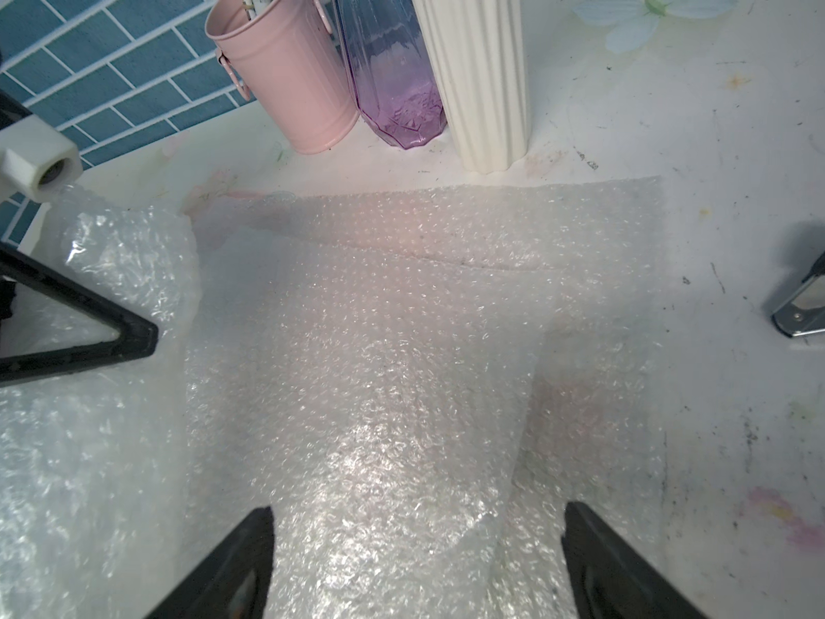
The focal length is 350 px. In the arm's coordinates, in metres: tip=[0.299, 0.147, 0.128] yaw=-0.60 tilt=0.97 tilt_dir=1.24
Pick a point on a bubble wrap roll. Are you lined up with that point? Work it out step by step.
Bubble wrap roll: pixel (59, 455)
Where the gripper would land, going straight down: (487, 513)
Error right in the picture ~ -0.159 m
Error up in the picture ~ 0.021 m
Picture right, in the arm's axes = (cos(yaw), sin(yaw)) = (cos(-0.60), sin(-0.60)) = (0.825, -0.565)
Picture up, in the arm's axes = (-sin(yaw), cos(yaw)) = (0.565, 0.825)
Move = error right * picture right + error up * picture up = -0.159 * (0.825, -0.565) + 0.021 * (0.565, 0.825) = (-0.119, 0.107) m
New position = tip + move = (0.299, 0.147) + (-0.119, 0.107) = (0.180, 0.254) m
Length of the move = sqrt((-0.119)**2 + 0.107**2) = 0.160 m
Lined up (within 0.02 m)? 0.160 >= 0.02, so no
